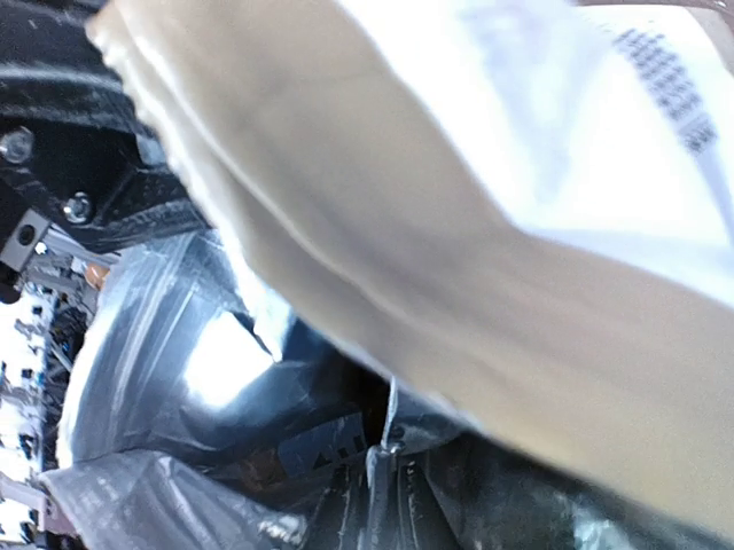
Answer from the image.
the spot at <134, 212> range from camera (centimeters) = 6.5
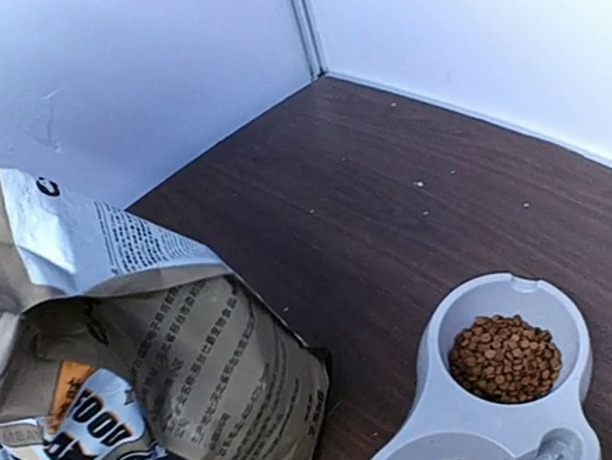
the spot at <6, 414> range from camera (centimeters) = 17.5
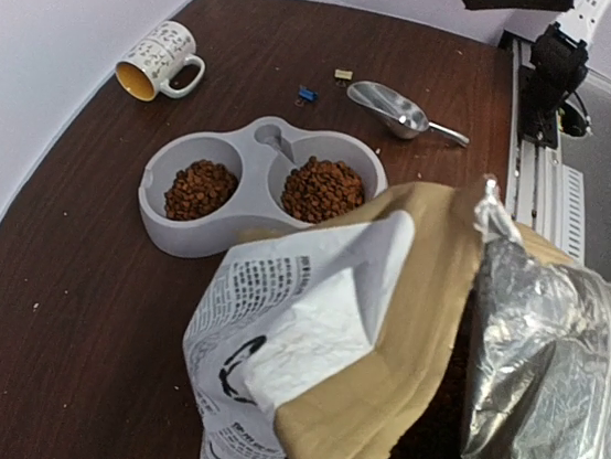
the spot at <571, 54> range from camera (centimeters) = 38.6
